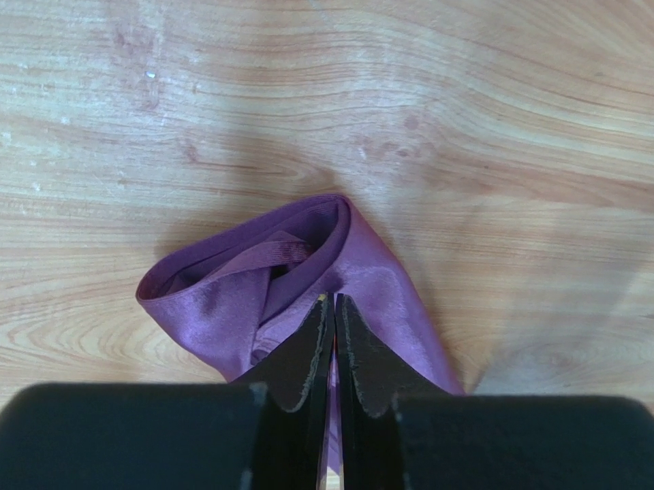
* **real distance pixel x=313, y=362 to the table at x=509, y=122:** 125 mm
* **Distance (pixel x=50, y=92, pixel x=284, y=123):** 72 mm
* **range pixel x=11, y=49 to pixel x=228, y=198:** 76 mm
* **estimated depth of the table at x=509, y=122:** 165 mm
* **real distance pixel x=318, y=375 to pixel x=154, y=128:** 105 mm
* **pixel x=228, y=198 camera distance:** 163 mm
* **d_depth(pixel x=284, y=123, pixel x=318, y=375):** 69 mm
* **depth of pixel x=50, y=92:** 136 mm
